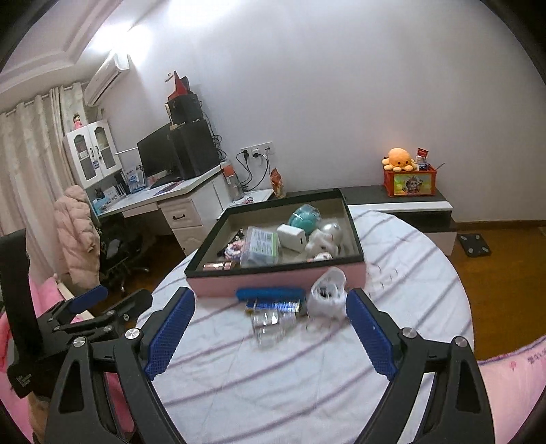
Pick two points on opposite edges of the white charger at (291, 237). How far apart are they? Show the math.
Actual size ≈ 4.1 cm
Edges: (288, 248), (294, 227)
Size in the image = √((294 − 288)² + (248 − 227)²) = 22 px
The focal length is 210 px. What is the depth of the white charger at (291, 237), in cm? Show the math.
Distance = focal length × actual size / size in the image = 210 × 4.1 / 22 = 39.1 cm
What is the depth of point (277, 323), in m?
0.26
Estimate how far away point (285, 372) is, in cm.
20.1
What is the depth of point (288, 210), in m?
0.48
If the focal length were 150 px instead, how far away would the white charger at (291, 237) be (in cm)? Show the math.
Distance = focal length × actual size / size in the image = 150 × 4.1 / 22 = 28.0 cm
